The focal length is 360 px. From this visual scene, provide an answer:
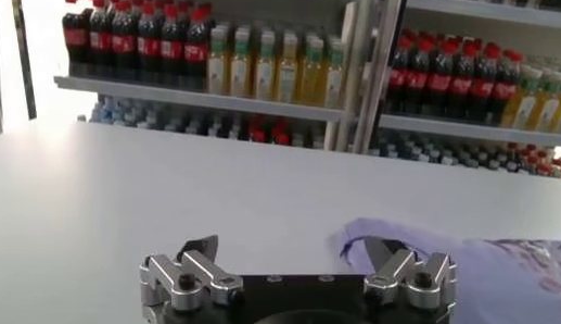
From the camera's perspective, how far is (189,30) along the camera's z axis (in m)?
1.028

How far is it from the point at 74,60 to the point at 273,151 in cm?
83.3

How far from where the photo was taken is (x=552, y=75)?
3.663 ft

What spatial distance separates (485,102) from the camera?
1.138 m

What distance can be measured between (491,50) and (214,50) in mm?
857

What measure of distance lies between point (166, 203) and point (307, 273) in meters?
0.180

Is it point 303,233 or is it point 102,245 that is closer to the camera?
point 102,245

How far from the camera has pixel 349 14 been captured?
1306 mm

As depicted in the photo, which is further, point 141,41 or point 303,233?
point 141,41

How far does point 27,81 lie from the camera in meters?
0.978

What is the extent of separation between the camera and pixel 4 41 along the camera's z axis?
163.4cm

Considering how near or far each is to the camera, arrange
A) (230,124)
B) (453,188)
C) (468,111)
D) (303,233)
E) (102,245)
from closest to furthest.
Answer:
(102,245) → (303,233) → (453,188) → (468,111) → (230,124)

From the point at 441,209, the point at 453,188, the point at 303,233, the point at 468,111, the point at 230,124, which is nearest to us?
the point at 303,233

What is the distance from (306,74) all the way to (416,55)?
1.102ft

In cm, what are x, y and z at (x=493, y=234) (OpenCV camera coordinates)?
(26.0, 8.8, 44.4)

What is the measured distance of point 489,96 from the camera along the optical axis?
3.735 ft

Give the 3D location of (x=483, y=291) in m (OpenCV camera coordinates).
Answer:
(0.184, 0.117, 0.328)

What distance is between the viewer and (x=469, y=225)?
455 millimetres

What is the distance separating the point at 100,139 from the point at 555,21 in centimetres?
124.3

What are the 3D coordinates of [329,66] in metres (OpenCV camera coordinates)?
(0.147, -0.288, 1.086)

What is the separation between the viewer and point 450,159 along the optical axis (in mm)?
1208

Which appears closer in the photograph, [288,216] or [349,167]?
[288,216]

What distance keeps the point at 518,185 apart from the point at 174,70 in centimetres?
91.8
